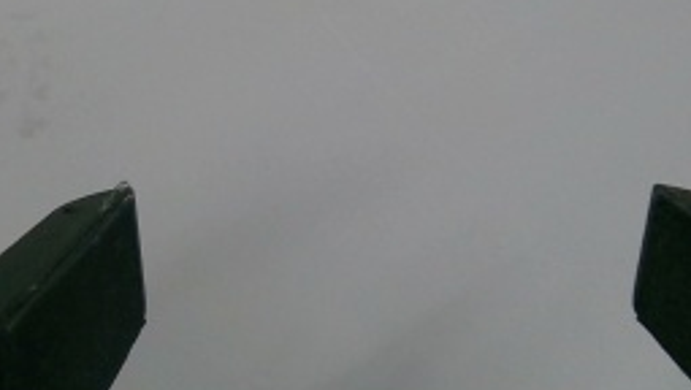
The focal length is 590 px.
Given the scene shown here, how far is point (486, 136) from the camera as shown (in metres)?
0.22

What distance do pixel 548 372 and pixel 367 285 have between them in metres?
0.06

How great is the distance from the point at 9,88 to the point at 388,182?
0.579 feet

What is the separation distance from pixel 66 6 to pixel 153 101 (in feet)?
0.33

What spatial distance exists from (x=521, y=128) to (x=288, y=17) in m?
0.13

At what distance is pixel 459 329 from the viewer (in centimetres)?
17.4

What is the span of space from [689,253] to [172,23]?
0.26 metres

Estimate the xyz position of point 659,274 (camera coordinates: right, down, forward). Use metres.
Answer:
(0.049, 0.012, 0.093)

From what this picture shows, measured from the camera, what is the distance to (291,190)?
0.692 feet

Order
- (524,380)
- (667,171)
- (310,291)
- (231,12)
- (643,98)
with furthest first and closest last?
(231,12) > (643,98) > (667,171) > (310,291) > (524,380)

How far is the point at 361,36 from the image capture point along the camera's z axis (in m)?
0.27

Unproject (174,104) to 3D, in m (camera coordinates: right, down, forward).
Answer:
(-0.072, -0.038, 0.244)

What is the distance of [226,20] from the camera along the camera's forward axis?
283 mm

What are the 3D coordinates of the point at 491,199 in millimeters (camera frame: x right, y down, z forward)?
(50, 1, 205)

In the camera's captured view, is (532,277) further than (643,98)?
No

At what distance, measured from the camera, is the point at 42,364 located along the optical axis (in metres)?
0.07

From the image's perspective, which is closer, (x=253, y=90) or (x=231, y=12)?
(x=253, y=90)

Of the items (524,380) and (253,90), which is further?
(253,90)

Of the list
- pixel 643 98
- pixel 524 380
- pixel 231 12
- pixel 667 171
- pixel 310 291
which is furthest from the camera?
pixel 231 12

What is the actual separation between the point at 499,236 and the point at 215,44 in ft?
0.52

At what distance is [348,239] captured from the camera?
7.71 inches

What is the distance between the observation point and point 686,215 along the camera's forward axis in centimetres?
8.6

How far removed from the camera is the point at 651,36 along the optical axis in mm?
261
